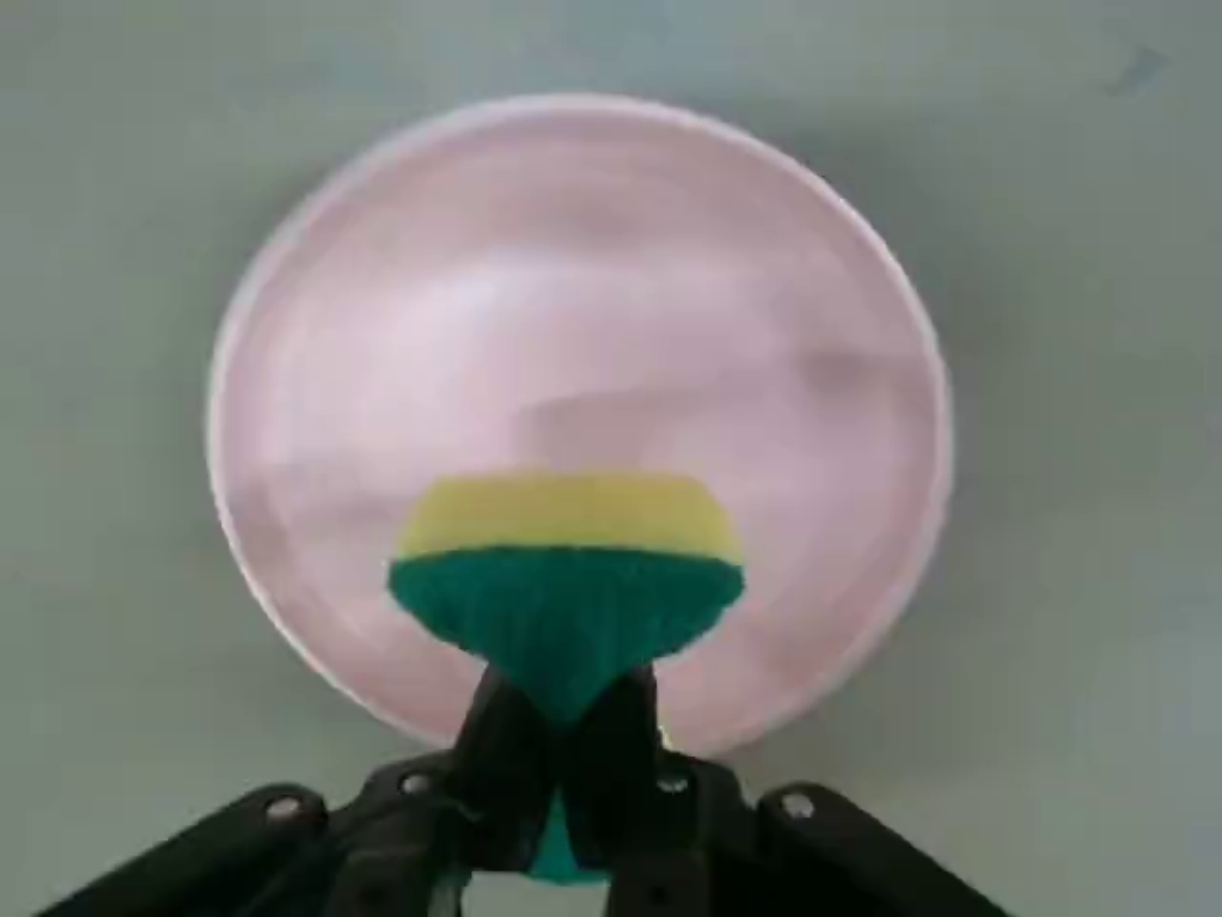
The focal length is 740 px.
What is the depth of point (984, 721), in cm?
27.3
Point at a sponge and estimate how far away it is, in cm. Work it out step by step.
Pixel: (566, 577)
Edge pixels: (492, 663), (633, 475)
Size in the image = √((633 - 492)² + (663 - 475)²) = 235 px
True size ≈ 4.6 cm
Distance = focal length · true size / size in the image = 740 · 4.6 / 235 = 14.5 cm
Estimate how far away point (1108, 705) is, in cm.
27.2
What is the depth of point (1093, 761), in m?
0.284
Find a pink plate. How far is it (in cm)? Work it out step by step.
Pixel: (554, 281)
Edge pixels: (211, 405), (949, 437)
Size in the image = √((949 - 211)² + (437 - 405)²) = 739 px
True size ≈ 19.2 cm
Distance = focal length · true size / size in the image = 740 · 19.2 / 739 = 19.2 cm
